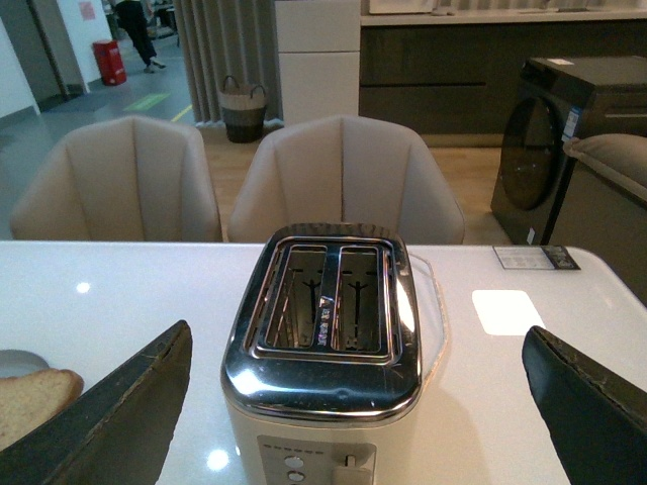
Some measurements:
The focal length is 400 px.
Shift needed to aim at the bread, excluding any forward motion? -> left by 12.0 inches / down by 10.5 inches
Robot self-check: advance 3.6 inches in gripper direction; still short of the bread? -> yes
